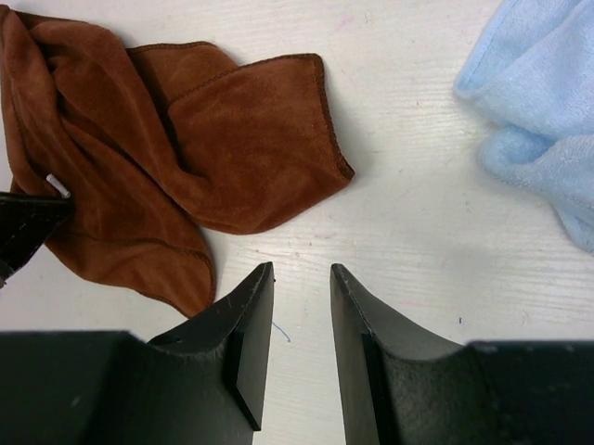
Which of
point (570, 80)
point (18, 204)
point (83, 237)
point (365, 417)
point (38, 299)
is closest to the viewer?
point (365, 417)

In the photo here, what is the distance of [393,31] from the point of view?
0.728ft

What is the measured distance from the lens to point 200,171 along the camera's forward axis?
27.1 cm

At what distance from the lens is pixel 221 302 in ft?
0.330

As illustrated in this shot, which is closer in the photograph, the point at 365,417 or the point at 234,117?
the point at 365,417

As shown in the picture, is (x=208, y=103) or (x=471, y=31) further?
(x=208, y=103)

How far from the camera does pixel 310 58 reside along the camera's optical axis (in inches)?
9.39

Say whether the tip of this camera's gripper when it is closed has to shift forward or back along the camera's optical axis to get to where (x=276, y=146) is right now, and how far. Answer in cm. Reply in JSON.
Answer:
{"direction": "forward", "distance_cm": 8.4}

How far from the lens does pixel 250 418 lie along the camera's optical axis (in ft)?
0.295

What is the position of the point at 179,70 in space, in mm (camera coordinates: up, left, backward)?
(117, 93, -270)

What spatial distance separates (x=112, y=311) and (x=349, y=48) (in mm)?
330

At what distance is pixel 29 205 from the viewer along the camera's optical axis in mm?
302

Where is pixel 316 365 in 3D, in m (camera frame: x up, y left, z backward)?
(-0.108, -0.009, -0.286)

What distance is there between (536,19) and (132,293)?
375 millimetres

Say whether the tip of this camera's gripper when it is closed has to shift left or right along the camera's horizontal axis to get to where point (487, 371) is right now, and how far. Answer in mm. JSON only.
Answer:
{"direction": "right", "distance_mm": 18}

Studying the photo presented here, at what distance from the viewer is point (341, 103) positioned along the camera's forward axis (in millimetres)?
242

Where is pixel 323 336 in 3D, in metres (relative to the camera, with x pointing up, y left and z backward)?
(-0.083, -0.015, -0.279)

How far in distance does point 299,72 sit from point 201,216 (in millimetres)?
121

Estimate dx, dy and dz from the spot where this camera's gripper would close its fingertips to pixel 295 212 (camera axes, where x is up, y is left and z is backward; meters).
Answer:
(0.029, 0.005, -0.112)

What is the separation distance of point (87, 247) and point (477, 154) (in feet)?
1.118

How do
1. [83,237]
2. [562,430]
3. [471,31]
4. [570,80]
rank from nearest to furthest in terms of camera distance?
[562,430] → [570,80] → [471,31] → [83,237]

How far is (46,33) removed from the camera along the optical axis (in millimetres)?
314

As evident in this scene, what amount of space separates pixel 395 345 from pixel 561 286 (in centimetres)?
19.5

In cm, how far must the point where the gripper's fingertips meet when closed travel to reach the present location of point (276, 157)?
10.9

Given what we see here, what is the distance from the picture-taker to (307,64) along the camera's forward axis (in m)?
0.237

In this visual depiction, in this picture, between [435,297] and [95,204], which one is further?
[95,204]

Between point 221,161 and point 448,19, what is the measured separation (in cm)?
16.6
